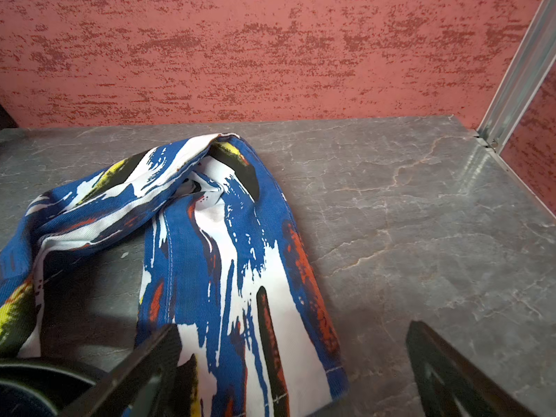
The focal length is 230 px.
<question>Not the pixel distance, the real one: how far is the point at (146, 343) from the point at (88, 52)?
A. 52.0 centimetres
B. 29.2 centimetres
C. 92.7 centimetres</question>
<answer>A</answer>
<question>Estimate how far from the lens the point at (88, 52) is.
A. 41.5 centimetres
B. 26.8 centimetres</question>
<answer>A</answer>
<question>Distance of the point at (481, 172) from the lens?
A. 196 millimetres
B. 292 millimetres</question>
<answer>B</answer>
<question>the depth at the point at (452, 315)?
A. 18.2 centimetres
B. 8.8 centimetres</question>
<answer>A</answer>
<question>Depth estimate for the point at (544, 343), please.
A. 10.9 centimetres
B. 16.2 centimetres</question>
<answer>B</answer>
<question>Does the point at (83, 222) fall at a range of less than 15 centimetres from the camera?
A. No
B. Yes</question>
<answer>A</answer>
